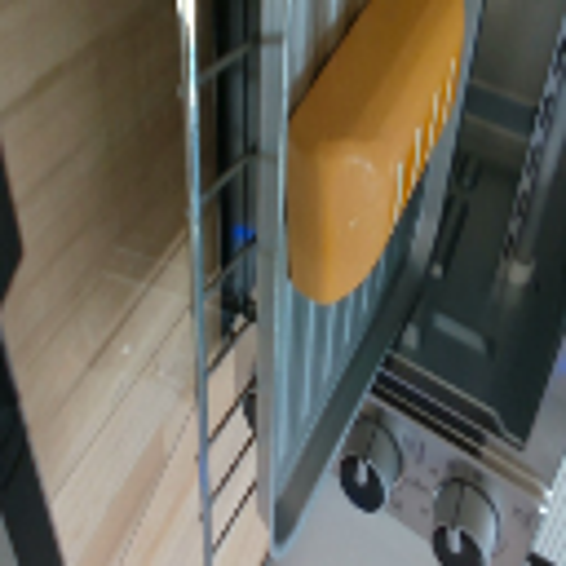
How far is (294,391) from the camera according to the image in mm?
234

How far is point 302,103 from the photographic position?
0.562 ft

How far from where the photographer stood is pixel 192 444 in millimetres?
390

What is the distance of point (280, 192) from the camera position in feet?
0.528

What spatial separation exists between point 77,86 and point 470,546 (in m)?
0.265

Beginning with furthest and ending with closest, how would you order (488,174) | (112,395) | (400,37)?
(488,174) > (112,395) > (400,37)

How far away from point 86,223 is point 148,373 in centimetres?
9.6

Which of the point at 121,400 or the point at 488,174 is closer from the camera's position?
the point at 121,400

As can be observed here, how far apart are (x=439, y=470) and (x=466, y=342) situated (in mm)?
63

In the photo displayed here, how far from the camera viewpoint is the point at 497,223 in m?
0.404

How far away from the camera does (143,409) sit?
1.057 ft

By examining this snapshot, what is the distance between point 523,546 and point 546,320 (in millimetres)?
106

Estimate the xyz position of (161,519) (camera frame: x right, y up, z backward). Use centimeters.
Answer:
(-8.3, -12.1, -37.3)

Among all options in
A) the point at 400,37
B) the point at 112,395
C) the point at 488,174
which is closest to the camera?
the point at 400,37

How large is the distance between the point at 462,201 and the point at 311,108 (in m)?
0.277

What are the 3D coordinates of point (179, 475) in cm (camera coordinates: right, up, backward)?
(-7.3, -10.2, -38.3)

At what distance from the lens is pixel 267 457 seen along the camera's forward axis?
214 millimetres

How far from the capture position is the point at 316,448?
0.898 feet

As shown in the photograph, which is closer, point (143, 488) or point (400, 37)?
point (400, 37)

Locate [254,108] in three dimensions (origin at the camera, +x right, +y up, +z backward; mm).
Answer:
(-16, 69, -290)

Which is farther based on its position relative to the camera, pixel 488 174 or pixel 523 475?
pixel 488 174

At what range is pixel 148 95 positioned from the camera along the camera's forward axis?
259 millimetres

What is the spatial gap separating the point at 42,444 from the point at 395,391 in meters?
0.193
